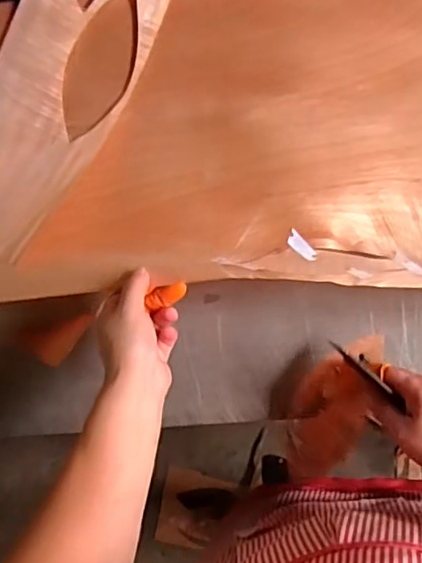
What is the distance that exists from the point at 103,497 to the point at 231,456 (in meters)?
0.985

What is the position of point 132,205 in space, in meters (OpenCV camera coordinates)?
(-0.079, -0.076, 0.599)

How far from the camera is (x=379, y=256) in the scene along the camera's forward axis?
548 mm

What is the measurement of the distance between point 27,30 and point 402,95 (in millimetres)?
400

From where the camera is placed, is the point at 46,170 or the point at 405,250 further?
the point at 46,170

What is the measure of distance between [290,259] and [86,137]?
25.4cm

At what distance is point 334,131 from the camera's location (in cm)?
59.9

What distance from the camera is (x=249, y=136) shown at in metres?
0.610

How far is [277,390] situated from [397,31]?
38.4 cm

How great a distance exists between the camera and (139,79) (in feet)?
2.064

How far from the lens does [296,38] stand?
619 millimetres

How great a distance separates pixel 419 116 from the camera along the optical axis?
589mm

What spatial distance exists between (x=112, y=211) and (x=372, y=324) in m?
0.284

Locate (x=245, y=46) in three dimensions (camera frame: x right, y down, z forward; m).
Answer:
(0.037, -0.242, 0.623)

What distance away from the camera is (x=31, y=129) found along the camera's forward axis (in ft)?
2.110

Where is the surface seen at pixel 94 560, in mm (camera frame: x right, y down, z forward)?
(-73, 175, 352)

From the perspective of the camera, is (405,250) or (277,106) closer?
(405,250)

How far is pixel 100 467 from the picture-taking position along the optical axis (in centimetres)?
39.2

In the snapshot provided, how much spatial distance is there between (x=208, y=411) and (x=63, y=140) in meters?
0.326

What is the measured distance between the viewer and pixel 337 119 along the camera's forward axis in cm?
60.1

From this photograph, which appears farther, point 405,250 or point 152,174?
point 152,174
